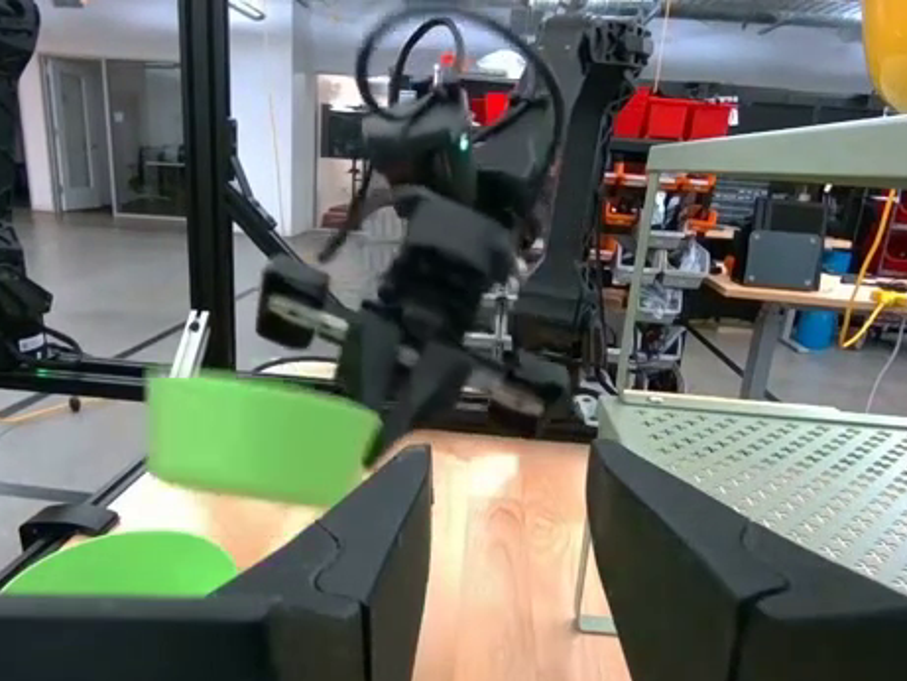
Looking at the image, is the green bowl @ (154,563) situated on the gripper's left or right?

My answer: left.

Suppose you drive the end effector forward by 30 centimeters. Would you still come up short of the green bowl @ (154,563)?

nope

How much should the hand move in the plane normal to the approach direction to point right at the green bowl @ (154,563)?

Go 18.8 centimeters to the left and 19.8 centimeters down.

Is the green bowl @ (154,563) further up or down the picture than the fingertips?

In the picture, the green bowl @ (154,563) appears further down.

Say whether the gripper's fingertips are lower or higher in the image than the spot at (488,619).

In the image, the gripper's fingertips appear higher than the spot at (488,619).

